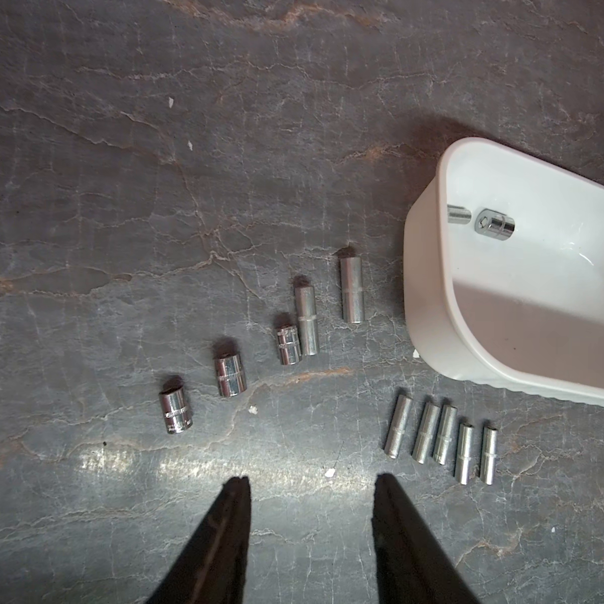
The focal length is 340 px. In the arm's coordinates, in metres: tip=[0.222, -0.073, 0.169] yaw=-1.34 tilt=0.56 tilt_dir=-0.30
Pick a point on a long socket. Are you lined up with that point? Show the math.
Long socket: at (399, 420)
Spot straight below the gripper: (246, 378)
Gap right in the image ≈ 0.124 m
Gap up in the image ≈ -0.040 m
Image right, in the arm's axes = (cos(yaw), sin(yaw)) = (cos(-1.34), sin(-1.34)) = (0.229, -0.973)
Image up, in the arm's axes = (-sin(yaw), cos(yaw)) = (0.973, 0.229)
Move = gap right * image right + gap up * image up = 0.124 * (0.229, -0.973) + (-0.040) * (0.973, 0.229) = (-0.011, -0.130) m
Target = tip + move = (0.222, -0.073) + (-0.011, -0.130) = (0.211, -0.203) m
Distance to move = sqrt((-0.011)^2 + (-0.130)^2) = 0.130 m
Lined up (within 0.02 m)? 0.130 >= 0.02, so no
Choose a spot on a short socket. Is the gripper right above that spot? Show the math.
Short socket: at (231, 382)
Spot straight below the gripper: (246, 378)
Gap right in the image ≈ -0.010 m
Gap up in the image ≈ -0.002 m
Image right, in the arm's axes = (cos(yaw), sin(yaw)) = (cos(-1.34), sin(-1.34)) = (0.229, -0.973)
Image up, in the arm's axes = (-sin(yaw), cos(yaw)) = (0.973, 0.229)
Move = gap right * image right + gap up * image up = -0.010 * (0.229, -0.973) + (-0.002) * (0.973, 0.229) = (-0.004, 0.009) m
Target = tip + move = (0.222, -0.073) + (-0.004, 0.009) = (0.218, -0.064) m
Distance to move = sqrt((-0.004)^2 + 0.009^2) = 0.010 m
Lined up (within 0.02 m)? 0.010 < 0.02, so yes
